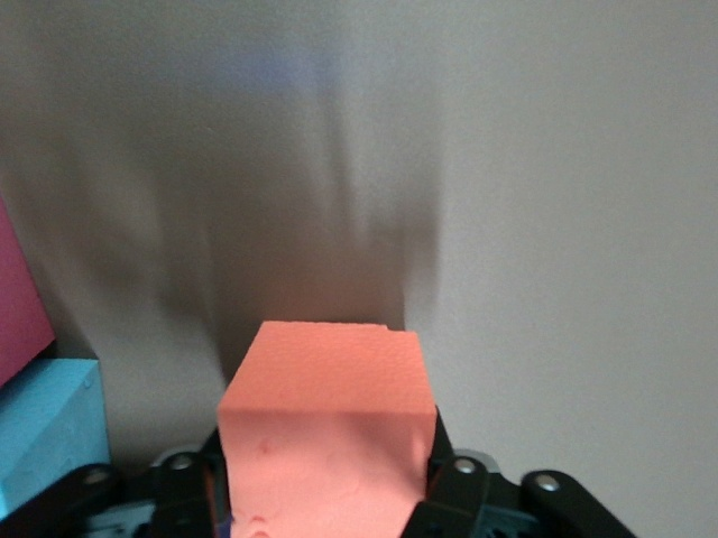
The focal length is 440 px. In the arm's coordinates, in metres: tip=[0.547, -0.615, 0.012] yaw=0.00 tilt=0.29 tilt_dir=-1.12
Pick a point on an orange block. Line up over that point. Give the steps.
Orange block: pixel (328, 411)
Spot straight below the gripper: (335, 438)
Gap right in the image: about -0.003 m
Gap up in the image: about 0.042 m
Image right, in the arm's axes = (cos(yaw), sin(yaw)) = (cos(0.00), sin(0.00)) = (1.000, 0.000)
Image up, in the arm's axes = (-sin(yaw), cos(yaw)) = (0.000, 1.000)
Move = gap right * image right + gap up * image up = -0.003 * (1.000, 0.000) + 0.042 * (0.000, 1.000) = (-0.003, 0.042) m
New position = tip + move = (0.547, -0.615) + (-0.003, 0.042) = (0.544, -0.573) m
Distance to move = sqrt((-0.003)^2 + 0.042^2) = 0.042 m
Lined up already (within 0.02 m)? 0.042 >= 0.02, so no
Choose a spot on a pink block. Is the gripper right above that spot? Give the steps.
Pink block: pixel (26, 331)
Spot straight below the gripper: (335, 438)
Gap right in the image: about -0.102 m
Gap up in the image: about 0.048 m
Image right, in the arm's axes = (cos(yaw), sin(yaw)) = (cos(0.00), sin(0.00)) = (1.000, 0.000)
Image up, in the arm's axes = (-sin(yaw), cos(yaw)) = (0.000, 1.000)
Move = gap right * image right + gap up * image up = -0.102 * (1.000, 0.000) + 0.048 * (0.000, 1.000) = (-0.102, 0.048) m
New position = tip + move = (0.547, -0.615) + (-0.102, 0.048) = (0.445, -0.567) m
Distance to move = sqrt((-0.102)^2 + 0.048^2) = 0.113 m
Lined up (within 0.02 m)? 0.113 >= 0.02, so no
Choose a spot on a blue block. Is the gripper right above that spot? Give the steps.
Blue block: pixel (53, 432)
Spot straight below the gripper: (335, 438)
Gap right in the image: about -0.088 m
Gap up in the image: about 0.023 m
Image right, in the arm's axes = (cos(yaw), sin(yaw)) = (cos(0.00), sin(0.00)) = (1.000, 0.000)
Image up, in the arm's axes = (-sin(yaw), cos(yaw)) = (0.000, 1.000)
Move = gap right * image right + gap up * image up = -0.088 * (1.000, 0.000) + 0.023 * (0.000, 1.000) = (-0.088, 0.023) m
New position = tip + move = (0.547, -0.615) + (-0.088, 0.023) = (0.459, -0.592) m
Distance to move = sqrt((-0.088)^2 + 0.023^2) = 0.091 m
Lined up (within 0.02 m)? 0.091 >= 0.02, so no
